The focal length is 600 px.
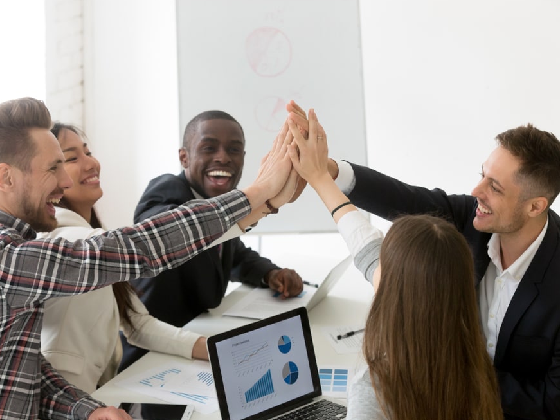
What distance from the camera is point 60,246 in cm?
126

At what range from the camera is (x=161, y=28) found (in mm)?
3679

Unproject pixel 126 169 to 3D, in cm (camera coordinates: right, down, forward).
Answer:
(-97, -26, 382)

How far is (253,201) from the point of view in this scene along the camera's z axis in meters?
1.49

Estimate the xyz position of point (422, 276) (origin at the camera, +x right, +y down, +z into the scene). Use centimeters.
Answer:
(26, 12, 107)

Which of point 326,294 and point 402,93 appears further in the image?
point 402,93

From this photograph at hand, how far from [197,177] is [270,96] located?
108cm

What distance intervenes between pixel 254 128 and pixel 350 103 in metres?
0.54

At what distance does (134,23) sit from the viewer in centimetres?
370

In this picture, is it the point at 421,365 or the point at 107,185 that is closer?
the point at 421,365

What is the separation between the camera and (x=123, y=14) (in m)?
3.70

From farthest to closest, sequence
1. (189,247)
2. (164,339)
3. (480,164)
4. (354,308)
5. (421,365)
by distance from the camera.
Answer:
(480,164)
(354,308)
(164,339)
(189,247)
(421,365)

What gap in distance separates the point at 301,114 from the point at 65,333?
2.84 feet

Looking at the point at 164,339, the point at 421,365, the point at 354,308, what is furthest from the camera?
the point at 354,308

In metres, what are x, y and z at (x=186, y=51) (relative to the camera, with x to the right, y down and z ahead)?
(-0.51, -0.86, 3.25)

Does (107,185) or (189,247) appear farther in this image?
(107,185)

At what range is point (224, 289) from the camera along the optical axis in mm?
2254

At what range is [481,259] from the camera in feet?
5.43

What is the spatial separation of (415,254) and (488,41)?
2.62 metres

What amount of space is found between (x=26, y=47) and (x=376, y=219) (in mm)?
2202

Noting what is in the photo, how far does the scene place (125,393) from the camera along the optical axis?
1.57 m

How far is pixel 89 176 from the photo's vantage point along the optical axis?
1.92 meters

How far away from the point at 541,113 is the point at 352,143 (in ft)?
3.48
